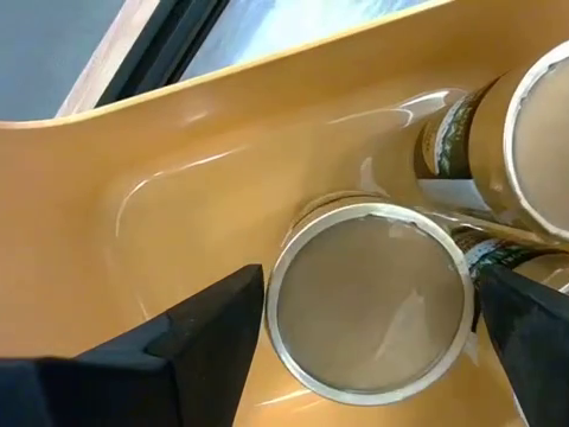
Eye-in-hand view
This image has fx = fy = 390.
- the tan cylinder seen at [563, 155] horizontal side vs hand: right
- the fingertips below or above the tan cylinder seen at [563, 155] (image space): below
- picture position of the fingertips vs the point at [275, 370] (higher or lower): higher
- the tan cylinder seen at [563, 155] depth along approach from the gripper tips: 7 mm
